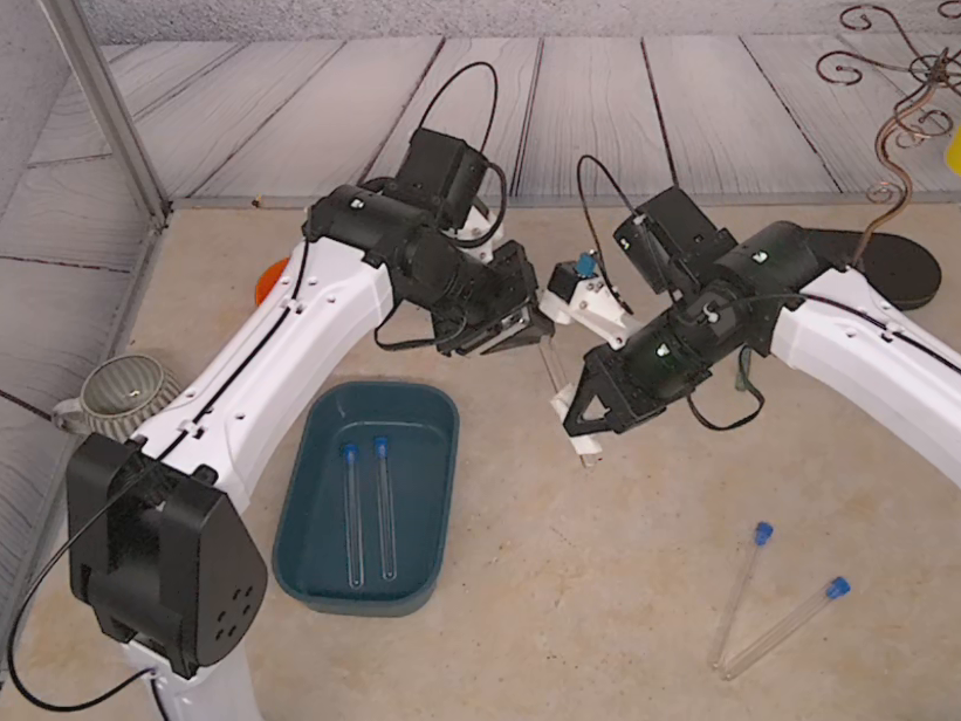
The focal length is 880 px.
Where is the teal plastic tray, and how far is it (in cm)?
(368, 503), 93.7 cm
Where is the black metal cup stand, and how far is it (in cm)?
(934, 84), 92.3 cm
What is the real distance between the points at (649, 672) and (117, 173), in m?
0.911
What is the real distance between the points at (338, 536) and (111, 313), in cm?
49.0
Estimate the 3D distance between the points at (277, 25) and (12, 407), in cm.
52.1
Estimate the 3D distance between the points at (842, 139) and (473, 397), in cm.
61.3
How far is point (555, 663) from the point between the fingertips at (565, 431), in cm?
24.4
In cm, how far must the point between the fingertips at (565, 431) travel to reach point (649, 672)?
26.1
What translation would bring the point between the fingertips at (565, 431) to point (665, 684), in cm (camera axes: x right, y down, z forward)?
9.6, 24.8, 5.9
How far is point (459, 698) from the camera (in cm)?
81.8
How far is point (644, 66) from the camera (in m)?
1.113
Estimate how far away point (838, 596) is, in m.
0.877
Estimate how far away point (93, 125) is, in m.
1.131
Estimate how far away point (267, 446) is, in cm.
51.6
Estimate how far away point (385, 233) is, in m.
0.588
